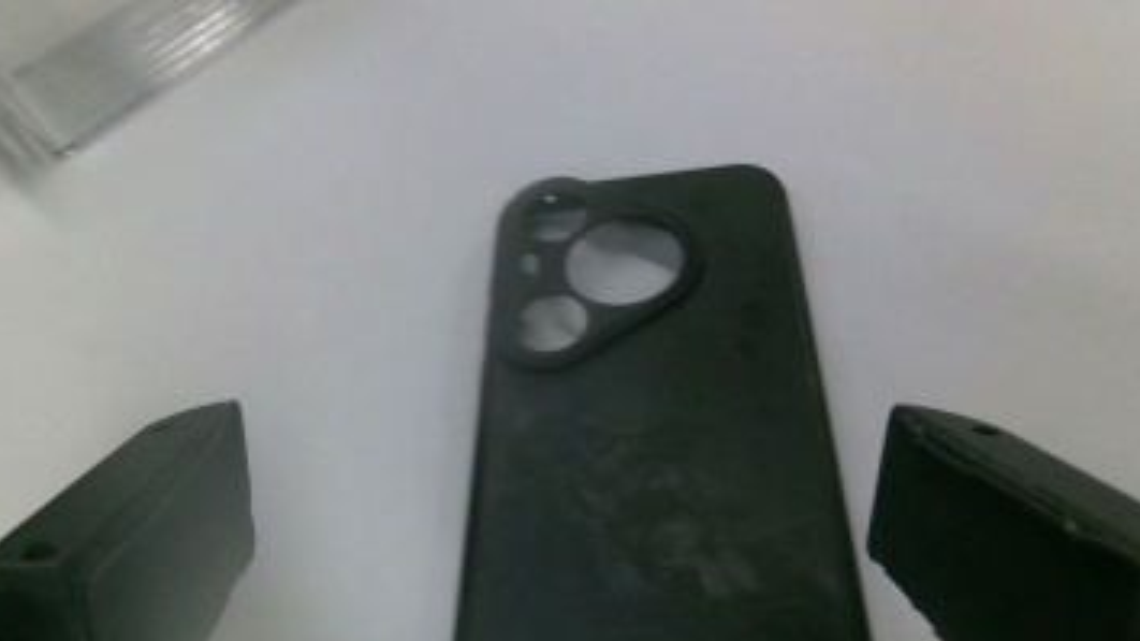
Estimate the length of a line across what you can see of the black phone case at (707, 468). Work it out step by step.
True size: about 7.8 cm
Edges: (475, 468), (838, 468)
Size in pixels = 838 - 475 = 363 px
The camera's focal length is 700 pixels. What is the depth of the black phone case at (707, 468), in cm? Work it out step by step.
Distance from the camera = focal length * true size / size in pixels = 700 * 7.8 / 363 = 15.0 cm
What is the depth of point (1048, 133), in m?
0.180
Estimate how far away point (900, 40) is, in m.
0.211
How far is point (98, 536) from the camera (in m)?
0.063
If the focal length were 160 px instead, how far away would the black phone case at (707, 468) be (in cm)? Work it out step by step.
Distance from the camera = focal length * true size / size in pixels = 160 * 7.8 / 363 = 3.4 cm
